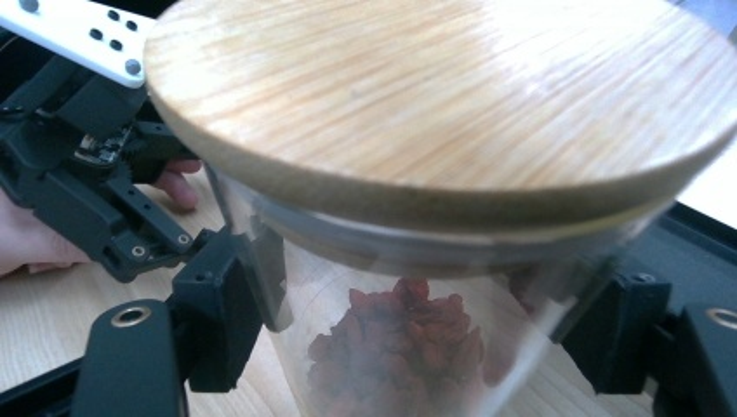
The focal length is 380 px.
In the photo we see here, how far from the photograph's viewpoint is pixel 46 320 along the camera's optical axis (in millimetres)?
207

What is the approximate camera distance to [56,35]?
0.449ft

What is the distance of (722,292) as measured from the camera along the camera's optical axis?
184 mm

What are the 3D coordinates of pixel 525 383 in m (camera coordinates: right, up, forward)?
(0.073, -0.081, 0.173)

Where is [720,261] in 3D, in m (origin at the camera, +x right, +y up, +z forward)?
(0.185, -0.028, 0.197)

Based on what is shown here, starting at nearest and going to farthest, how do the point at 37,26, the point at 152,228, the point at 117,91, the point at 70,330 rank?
the point at 37,26 < the point at 117,91 < the point at 152,228 < the point at 70,330

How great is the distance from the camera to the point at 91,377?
0.050m

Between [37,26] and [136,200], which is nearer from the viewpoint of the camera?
[37,26]

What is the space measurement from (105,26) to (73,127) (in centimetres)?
4.5

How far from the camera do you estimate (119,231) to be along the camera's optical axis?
0.543 feet

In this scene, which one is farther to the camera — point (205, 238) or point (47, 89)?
point (205, 238)

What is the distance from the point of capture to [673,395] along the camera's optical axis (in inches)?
2.50

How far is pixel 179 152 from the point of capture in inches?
8.84

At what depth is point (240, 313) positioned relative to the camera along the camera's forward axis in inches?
2.99

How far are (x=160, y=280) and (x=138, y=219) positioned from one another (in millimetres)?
59

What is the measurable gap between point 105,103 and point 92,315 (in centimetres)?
12.4

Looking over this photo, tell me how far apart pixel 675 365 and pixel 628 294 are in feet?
0.042
